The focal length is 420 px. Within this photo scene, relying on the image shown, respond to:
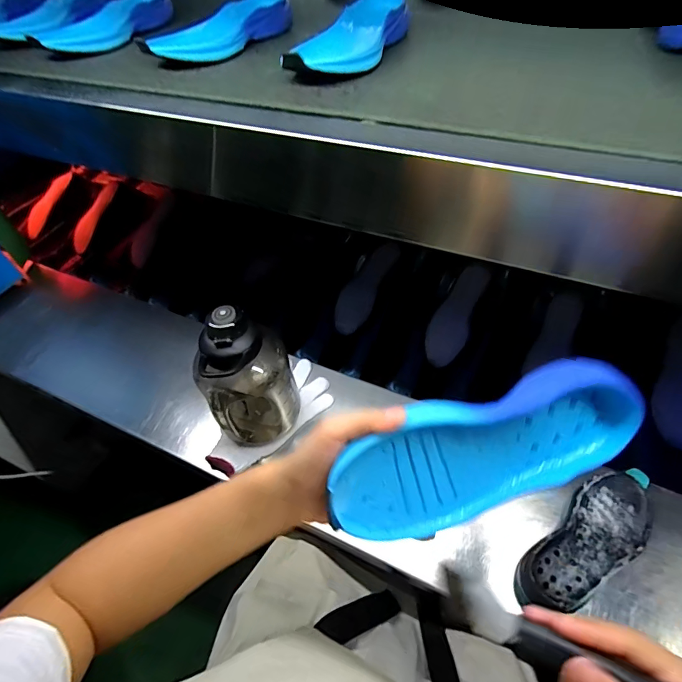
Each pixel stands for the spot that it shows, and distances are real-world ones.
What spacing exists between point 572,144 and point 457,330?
1.466 ft

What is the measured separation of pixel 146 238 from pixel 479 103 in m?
0.895

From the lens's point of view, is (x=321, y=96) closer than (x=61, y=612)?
No

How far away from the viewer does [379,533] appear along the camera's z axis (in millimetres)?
294

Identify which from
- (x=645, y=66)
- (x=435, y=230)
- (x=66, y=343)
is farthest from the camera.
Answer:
(x=66, y=343)

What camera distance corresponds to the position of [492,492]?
313 millimetres

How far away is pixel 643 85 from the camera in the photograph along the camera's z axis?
408mm

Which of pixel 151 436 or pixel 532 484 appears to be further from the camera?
pixel 151 436

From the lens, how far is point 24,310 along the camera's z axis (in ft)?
2.956

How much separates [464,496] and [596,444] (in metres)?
0.108

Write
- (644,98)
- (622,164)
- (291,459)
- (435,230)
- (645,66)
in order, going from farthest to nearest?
(435,230), (645,66), (644,98), (622,164), (291,459)

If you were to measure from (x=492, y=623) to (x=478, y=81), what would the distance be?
0.491 m

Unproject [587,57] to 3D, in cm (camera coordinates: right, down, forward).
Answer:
(28.1, -32.2, 45.8)

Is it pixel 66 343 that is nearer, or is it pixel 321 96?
pixel 321 96

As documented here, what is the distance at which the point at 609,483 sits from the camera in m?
0.546

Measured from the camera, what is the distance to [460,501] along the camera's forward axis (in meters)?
0.312

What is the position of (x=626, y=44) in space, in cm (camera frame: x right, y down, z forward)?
(33.6, -34.8, 47.2)

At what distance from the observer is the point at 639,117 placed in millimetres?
368

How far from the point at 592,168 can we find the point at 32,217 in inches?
54.39

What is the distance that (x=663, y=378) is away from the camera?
2.222 ft

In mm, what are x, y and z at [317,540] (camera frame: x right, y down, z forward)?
(-33, 292, 617)

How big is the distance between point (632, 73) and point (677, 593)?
58.8 cm

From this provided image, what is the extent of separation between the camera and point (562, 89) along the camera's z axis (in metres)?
0.418
